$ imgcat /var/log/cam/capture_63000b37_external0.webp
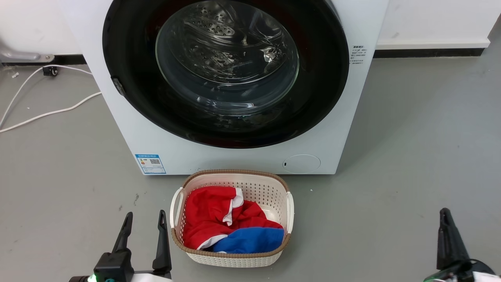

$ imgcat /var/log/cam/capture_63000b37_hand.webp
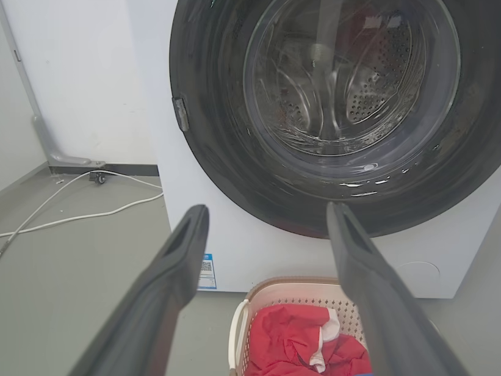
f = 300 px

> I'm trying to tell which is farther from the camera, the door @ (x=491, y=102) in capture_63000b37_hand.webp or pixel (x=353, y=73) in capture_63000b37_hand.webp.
pixel (x=353, y=73) in capture_63000b37_hand.webp
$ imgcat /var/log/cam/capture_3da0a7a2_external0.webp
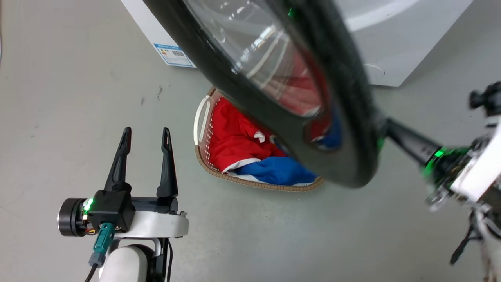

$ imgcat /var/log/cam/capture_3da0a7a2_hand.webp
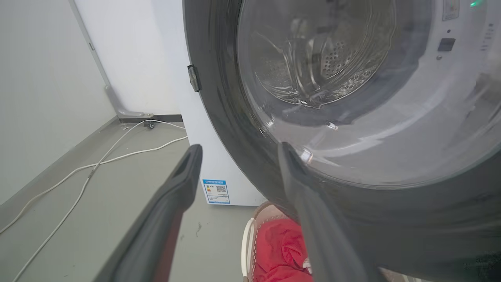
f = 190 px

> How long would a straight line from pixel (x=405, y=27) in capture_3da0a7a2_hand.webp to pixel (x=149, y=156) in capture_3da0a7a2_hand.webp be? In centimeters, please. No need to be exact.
99
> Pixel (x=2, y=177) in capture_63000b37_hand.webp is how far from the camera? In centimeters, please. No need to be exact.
104
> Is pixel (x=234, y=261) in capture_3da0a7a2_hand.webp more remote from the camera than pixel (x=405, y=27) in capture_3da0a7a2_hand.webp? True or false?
True
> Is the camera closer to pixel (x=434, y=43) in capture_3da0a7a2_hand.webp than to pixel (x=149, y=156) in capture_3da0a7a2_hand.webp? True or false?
True
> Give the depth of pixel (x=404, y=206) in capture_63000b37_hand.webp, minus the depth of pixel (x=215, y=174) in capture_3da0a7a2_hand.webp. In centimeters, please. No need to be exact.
-8
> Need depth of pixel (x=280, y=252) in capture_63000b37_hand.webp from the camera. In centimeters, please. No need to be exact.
60
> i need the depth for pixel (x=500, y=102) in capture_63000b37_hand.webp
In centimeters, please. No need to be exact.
36
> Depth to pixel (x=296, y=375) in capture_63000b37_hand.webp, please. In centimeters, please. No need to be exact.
42
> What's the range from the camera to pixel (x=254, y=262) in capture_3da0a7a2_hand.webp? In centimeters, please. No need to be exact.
40
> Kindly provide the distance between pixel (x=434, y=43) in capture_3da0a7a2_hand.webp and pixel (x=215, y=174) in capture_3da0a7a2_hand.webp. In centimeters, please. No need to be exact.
54
